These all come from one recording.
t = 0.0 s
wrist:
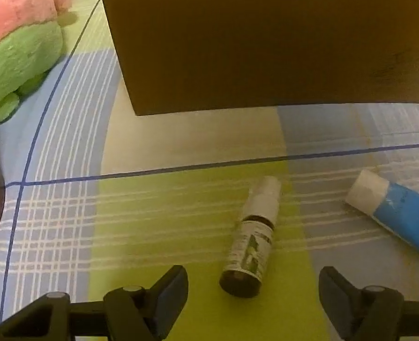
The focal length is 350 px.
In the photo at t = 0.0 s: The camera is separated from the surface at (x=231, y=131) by 11.1 inches.
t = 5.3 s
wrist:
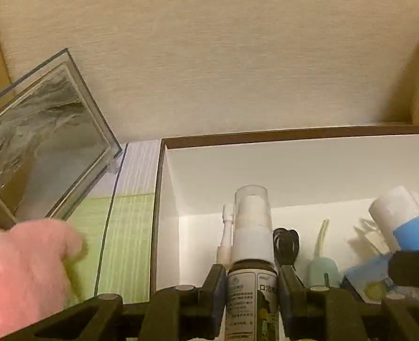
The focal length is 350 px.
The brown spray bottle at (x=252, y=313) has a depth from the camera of 4.7 inches.
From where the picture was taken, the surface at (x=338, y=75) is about 19.6 inches away.
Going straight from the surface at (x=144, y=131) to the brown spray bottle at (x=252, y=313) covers 17.8 inches.
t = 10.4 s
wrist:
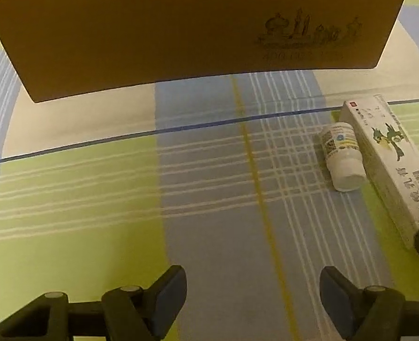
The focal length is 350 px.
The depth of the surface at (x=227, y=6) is 9.7 inches.
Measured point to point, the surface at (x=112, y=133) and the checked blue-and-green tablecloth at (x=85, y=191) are 2.2 inches apart.
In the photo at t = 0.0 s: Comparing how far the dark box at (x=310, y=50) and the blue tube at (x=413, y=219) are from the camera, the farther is the dark box.
